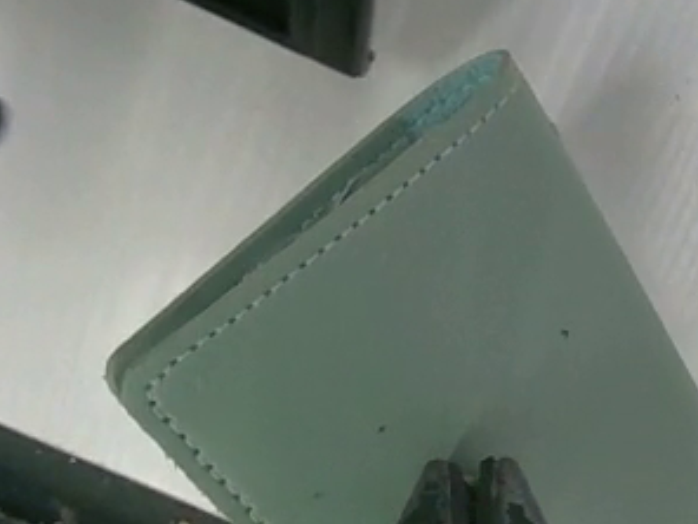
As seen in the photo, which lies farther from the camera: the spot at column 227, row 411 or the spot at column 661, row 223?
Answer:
I'd go with the spot at column 661, row 223.
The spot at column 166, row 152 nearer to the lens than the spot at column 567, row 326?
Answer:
No
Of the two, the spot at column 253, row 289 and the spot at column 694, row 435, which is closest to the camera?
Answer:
the spot at column 253, row 289
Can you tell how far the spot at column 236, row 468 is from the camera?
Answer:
142mm.
